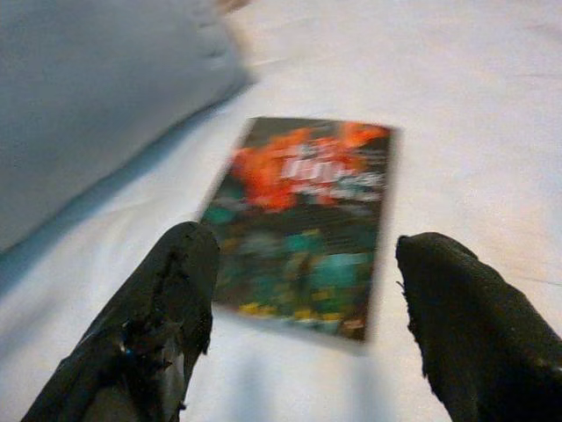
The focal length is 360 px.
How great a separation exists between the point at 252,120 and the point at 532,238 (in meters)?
0.26

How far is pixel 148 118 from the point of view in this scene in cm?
30.3

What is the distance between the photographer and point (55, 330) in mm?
245

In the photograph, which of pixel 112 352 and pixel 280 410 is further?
pixel 280 410

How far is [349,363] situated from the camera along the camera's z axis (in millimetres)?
215

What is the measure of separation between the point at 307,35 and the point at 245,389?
0.46m

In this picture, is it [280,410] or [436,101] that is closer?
[280,410]

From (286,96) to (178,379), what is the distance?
0.37 metres

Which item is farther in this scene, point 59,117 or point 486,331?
point 59,117

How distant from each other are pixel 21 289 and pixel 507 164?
41.7cm

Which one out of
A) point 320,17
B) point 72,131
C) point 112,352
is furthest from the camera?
point 320,17

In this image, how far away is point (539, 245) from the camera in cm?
26.4

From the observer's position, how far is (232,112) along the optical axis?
1.255 feet

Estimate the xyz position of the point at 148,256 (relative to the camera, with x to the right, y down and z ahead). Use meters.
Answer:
(-0.029, 0.011, 0.079)

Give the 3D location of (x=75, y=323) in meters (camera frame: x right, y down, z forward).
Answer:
(-0.143, 0.082, 0.246)

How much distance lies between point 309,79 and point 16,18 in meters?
0.29

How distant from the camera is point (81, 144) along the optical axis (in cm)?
26.3

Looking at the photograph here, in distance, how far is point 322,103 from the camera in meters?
0.39

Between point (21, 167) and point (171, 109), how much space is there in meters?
0.13

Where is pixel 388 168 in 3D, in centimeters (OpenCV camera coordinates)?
(9.1, -3.2, 29.4)

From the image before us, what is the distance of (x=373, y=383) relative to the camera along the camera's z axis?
0.682ft

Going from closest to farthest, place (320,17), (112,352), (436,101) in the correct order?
(112,352) < (436,101) < (320,17)

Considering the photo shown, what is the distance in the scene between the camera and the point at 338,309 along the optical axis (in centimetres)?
22.4
